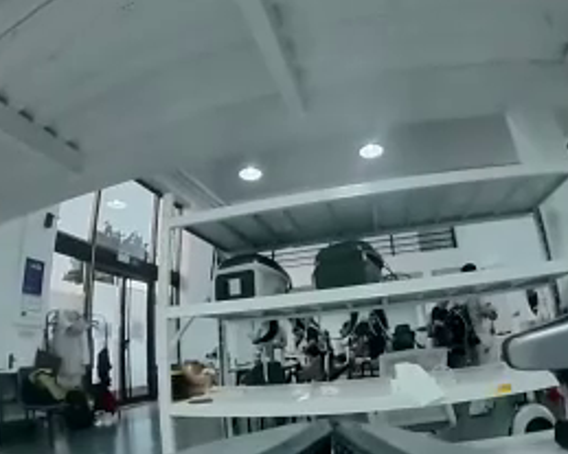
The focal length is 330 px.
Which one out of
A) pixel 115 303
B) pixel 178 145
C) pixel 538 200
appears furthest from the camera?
pixel 115 303

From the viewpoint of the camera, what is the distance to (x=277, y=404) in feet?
3.883

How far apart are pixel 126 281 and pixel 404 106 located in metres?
5.660

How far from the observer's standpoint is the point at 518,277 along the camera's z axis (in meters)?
1.121

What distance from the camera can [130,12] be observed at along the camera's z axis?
1588mm

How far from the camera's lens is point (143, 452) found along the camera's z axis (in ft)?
9.315

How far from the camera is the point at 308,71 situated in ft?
6.834

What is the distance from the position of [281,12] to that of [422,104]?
1.068 meters

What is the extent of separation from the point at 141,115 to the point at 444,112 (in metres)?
2.150

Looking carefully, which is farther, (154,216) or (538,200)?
(154,216)

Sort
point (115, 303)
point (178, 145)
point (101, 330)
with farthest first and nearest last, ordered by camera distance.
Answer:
point (115, 303), point (101, 330), point (178, 145)

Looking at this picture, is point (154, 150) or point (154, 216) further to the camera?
point (154, 216)

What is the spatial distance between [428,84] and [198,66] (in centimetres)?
150.4

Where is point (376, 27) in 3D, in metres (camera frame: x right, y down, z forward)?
(0.503, -1.172, 1.753)

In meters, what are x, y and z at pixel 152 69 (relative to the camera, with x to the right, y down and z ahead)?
(-0.841, -1.006, 1.999)

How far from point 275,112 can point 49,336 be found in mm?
4126

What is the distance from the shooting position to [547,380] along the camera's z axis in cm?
93.6

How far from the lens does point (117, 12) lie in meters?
1.574

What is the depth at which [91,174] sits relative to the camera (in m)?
2.751

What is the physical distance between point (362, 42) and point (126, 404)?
20.283ft

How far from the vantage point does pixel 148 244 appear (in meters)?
6.896

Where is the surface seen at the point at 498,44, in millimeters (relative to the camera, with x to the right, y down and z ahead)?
(1332, -1217, 1758)

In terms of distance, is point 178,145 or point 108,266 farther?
point 108,266
